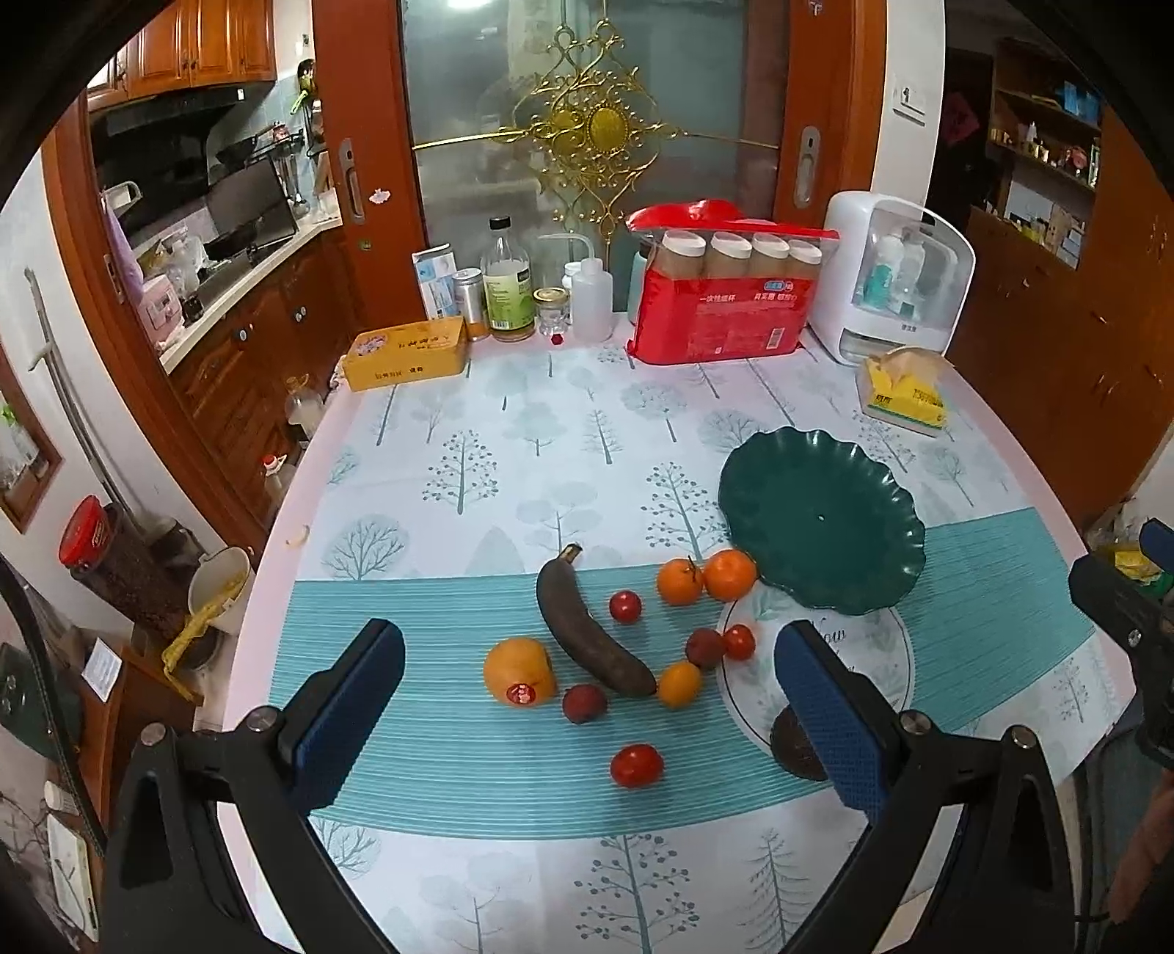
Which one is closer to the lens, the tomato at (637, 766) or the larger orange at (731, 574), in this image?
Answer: tomato
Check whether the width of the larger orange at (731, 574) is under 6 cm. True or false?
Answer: true
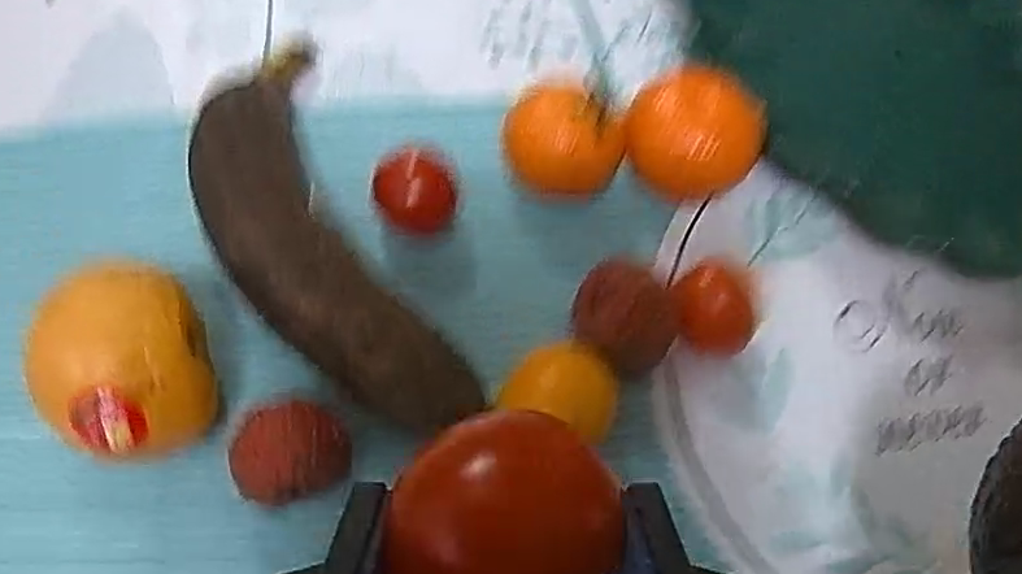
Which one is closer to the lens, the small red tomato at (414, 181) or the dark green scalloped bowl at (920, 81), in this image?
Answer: small red tomato
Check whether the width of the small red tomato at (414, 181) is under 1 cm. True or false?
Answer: false
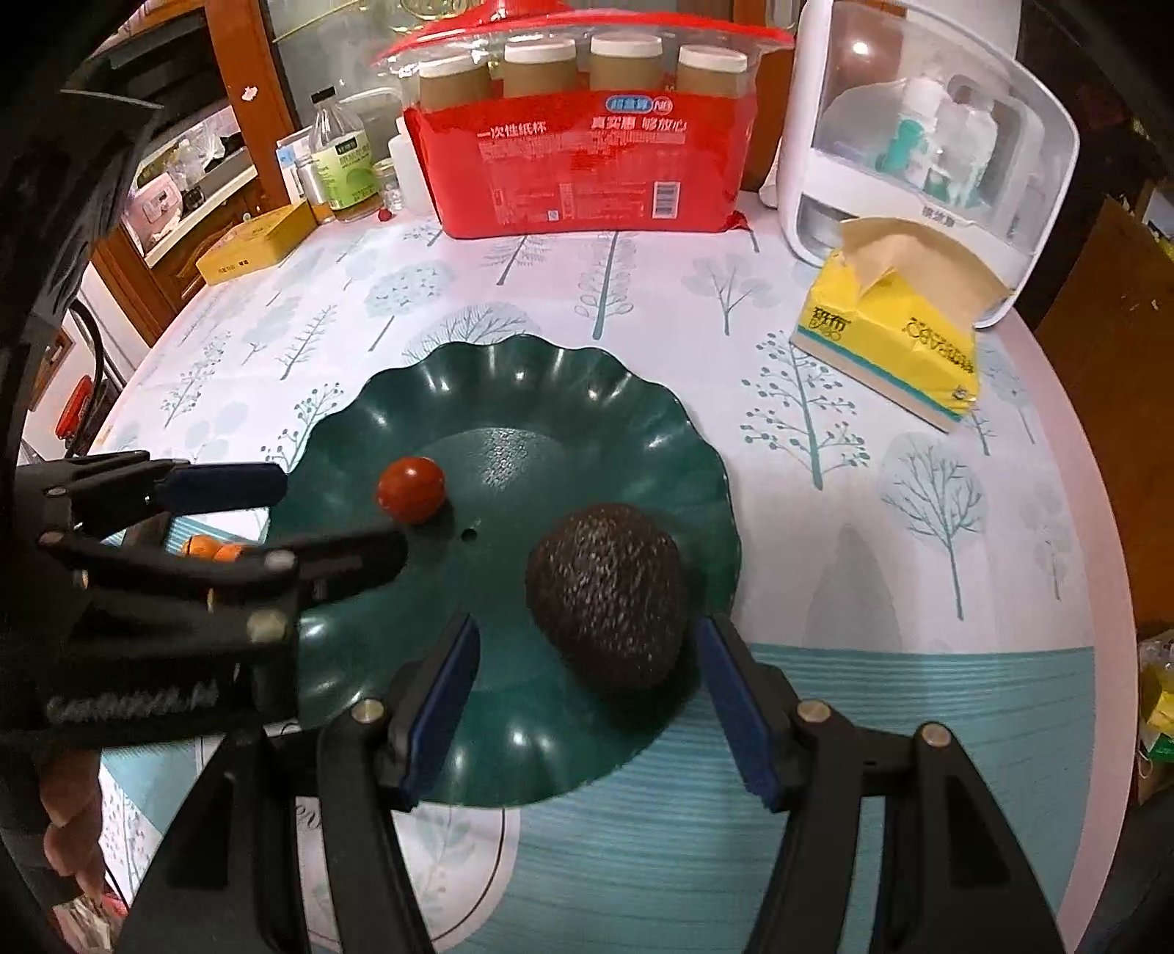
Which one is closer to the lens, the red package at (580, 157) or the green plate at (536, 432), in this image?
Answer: green plate
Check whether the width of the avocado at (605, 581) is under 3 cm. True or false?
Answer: false
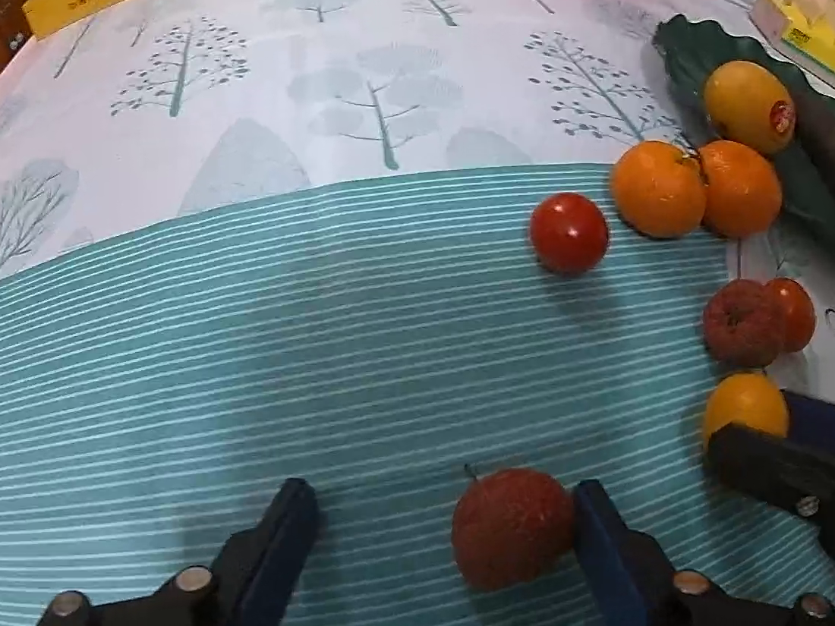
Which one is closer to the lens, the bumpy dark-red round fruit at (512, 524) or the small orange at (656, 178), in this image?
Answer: bumpy dark-red round fruit
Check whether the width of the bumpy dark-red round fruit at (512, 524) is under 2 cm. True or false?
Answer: false
